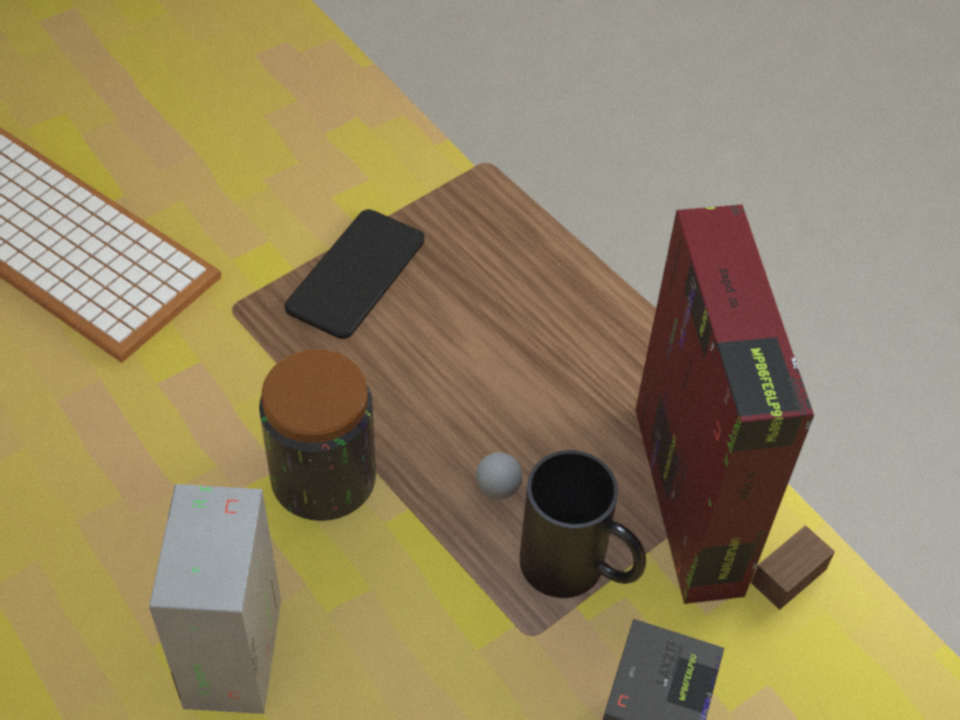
- Camera-wise, the box at (217, 598) or the phone at (354, 274), which is closer? Format: JSON
- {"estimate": "box"}
- Please tell me the depth of the block at (792, 567) as seen from the camera. Give it in metres. Format: JSON
- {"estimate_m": 1.150}
- Compute the depth of the surface at (407, 514) in camera coordinates. Give it in metres. Format: JSON
- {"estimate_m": 1.205}
- I want to know how far the surface at (716, 486) is from the camera. Give it in metres. Format: JSON
- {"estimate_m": 1.027}
- By what amount is the surface at (107, 203) deeper than the surface at (703, 644)? Give it in metres. Format: JSON
- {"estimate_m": 0.392}
- Which is the closer of the two, the surface at (333, 459) or the surface at (326, 307)? Format: JSON
- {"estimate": "surface at (333, 459)"}
- depth from camera for the surface at (725, 322)
Give it in metres. Format: JSON
- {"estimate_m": 1.002}
